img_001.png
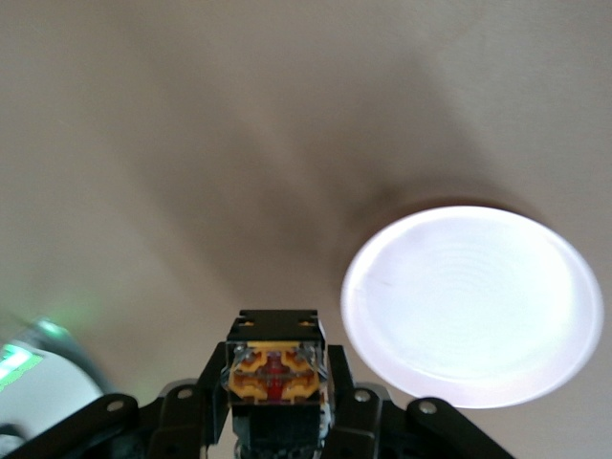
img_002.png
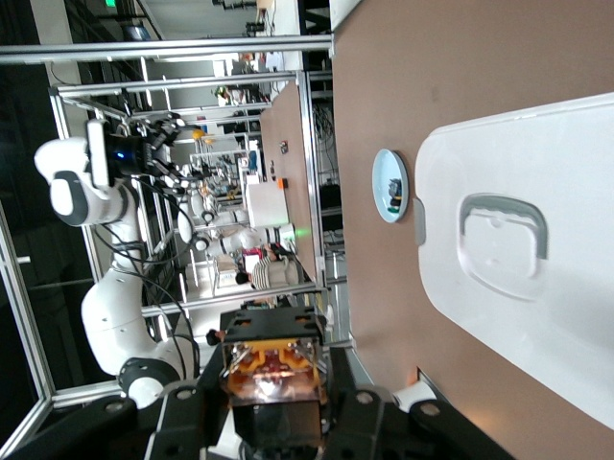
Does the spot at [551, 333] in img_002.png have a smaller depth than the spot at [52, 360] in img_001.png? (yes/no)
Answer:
yes
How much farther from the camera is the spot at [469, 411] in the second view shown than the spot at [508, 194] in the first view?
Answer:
45.7 centimetres
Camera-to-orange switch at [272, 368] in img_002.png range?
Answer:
12.8 centimetres
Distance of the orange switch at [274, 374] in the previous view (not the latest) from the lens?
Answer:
13.0 centimetres
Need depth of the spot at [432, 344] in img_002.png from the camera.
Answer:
83.8 centimetres
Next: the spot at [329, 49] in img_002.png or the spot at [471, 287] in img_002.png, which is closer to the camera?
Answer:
the spot at [471, 287] in img_002.png
